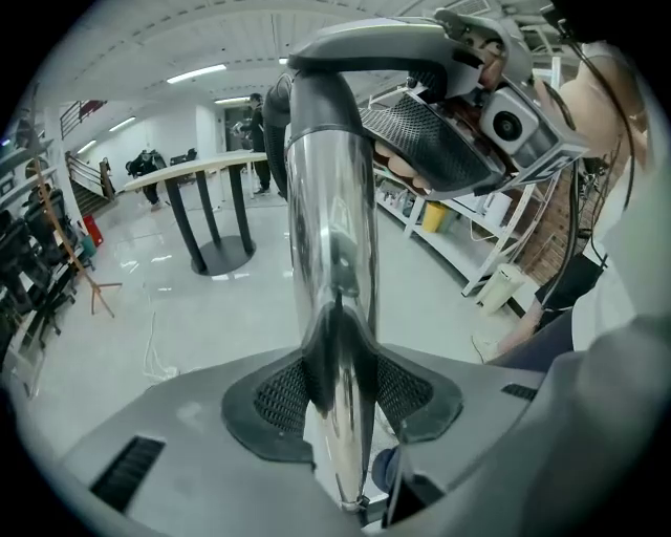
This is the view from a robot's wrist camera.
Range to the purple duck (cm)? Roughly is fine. not in view
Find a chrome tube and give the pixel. (330, 210)
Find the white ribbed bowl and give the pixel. no white ribbed bowl visible
